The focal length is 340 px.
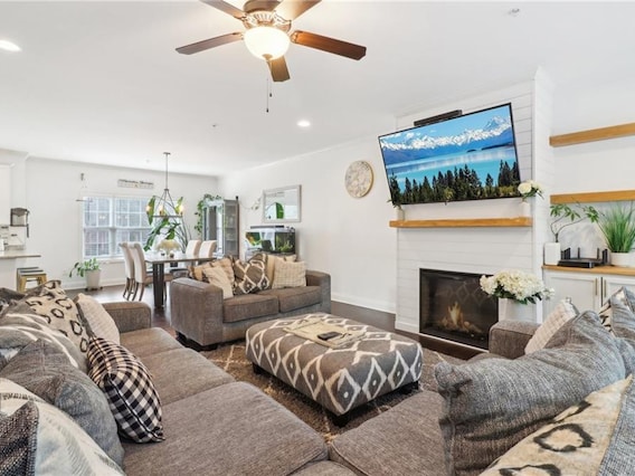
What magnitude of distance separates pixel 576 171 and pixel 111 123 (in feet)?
17.8

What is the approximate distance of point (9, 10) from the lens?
2.22m

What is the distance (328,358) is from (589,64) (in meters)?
3.22

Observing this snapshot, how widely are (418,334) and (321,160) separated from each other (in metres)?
3.43

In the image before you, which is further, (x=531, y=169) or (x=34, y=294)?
(x=531, y=169)

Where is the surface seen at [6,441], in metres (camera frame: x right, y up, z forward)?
(-0.47, -0.31, 0.53)

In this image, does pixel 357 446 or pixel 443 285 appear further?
pixel 443 285

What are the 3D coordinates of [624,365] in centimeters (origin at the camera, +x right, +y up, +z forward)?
(84, -35, 89)

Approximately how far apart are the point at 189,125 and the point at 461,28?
136 inches

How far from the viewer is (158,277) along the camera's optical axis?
538cm

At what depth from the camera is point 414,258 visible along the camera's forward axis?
3.98m

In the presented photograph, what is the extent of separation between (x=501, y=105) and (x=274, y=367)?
9.36 ft

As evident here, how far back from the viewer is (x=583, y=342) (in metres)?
0.88

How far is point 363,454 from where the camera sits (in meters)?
1.16

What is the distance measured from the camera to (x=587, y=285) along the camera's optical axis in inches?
113

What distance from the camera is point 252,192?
25.1 feet

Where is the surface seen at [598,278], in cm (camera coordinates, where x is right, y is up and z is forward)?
(242, -35, 280)

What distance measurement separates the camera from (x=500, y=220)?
123 inches

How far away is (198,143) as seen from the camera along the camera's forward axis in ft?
17.8

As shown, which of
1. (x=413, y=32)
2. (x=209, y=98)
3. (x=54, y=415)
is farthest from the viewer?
(x=209, y=98)

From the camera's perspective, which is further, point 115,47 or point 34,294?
point 115,47

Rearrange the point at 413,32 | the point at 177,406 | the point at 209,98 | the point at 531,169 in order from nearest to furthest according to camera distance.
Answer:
1. the point at 177,406
2. the point at 413,32
3. the point at 531,169
4. the point at 209,98

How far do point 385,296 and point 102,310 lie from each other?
3.75 meters
